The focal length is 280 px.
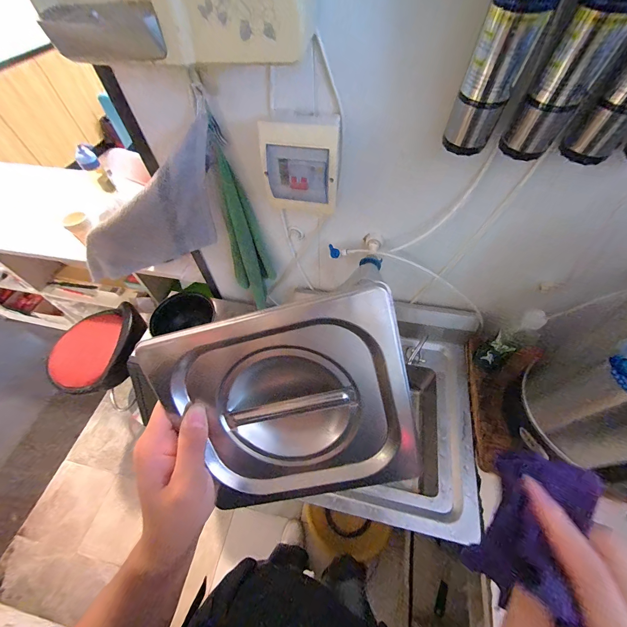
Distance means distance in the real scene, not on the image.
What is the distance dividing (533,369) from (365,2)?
0.72 metres

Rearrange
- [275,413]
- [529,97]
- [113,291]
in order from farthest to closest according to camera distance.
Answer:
[113,291] → [529,97] → [275,413]

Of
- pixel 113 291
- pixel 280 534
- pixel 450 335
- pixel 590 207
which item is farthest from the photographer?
pixel 113 291

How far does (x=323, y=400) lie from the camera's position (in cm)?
20.7

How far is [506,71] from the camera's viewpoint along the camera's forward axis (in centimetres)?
32.3

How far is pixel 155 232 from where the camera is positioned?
58.2 centimetres

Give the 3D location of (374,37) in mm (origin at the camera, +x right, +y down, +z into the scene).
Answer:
(88, -395, 403)

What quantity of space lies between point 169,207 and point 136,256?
0.462 feet

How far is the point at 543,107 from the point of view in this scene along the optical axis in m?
0.35

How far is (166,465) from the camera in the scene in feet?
0.64

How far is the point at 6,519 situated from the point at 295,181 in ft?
7.42

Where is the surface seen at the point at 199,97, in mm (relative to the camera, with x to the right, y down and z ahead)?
(-184, -350, 455)

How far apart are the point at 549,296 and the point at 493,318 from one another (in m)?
0.13

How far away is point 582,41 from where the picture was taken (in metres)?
0.29

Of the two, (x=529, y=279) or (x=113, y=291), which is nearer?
(x=529, y=279)

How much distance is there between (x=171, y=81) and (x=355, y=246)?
0.43 meters

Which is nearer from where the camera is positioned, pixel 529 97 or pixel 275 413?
pixel 275 413

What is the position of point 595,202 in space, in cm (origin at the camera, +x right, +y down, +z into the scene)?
(47.3, -18.6, 47.2)

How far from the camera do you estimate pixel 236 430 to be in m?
0.22

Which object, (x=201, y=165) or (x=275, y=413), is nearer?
(x=275, y=413)

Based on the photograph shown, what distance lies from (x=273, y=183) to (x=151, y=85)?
0.784 ft

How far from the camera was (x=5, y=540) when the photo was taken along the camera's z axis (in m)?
1.42

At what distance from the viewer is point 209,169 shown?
1.805 feet
